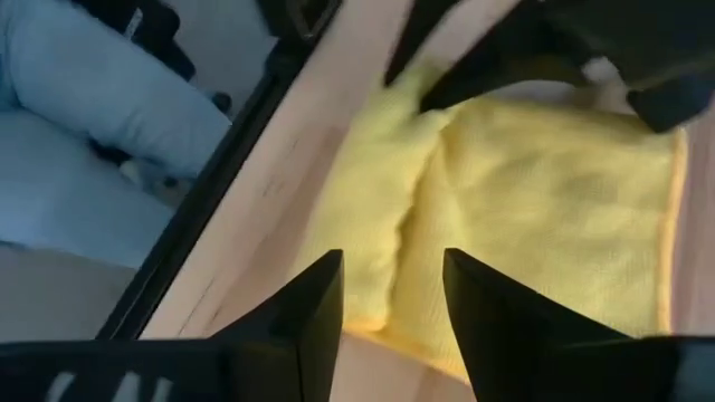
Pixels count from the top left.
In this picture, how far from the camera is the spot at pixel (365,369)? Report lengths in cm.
Maybe 15.8 centimeters.
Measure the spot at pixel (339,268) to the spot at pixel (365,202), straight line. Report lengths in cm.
Roughly 8.4 centimeters in a straight line.
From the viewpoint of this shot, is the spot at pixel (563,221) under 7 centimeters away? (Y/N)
N
